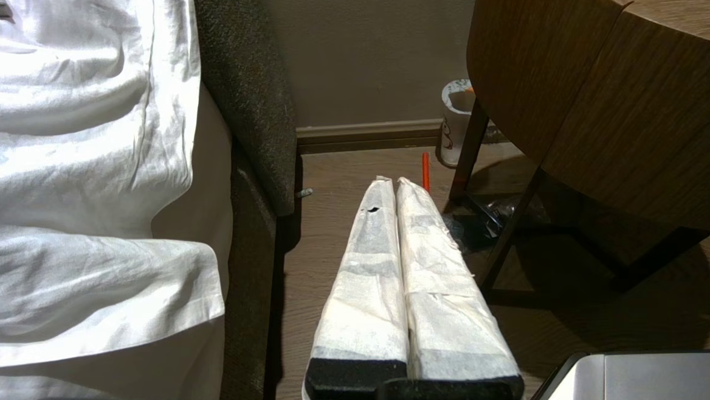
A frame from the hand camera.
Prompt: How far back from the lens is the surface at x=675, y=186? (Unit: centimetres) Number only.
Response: 29.3

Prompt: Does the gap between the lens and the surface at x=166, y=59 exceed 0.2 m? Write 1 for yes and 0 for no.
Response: 1

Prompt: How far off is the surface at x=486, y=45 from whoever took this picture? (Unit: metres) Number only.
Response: 0.369

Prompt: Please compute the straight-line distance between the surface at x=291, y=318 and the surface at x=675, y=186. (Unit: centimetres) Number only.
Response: 63.9

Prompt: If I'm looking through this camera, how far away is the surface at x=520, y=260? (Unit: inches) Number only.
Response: 31.1

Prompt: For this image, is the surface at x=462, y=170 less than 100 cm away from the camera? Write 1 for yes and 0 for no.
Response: 1

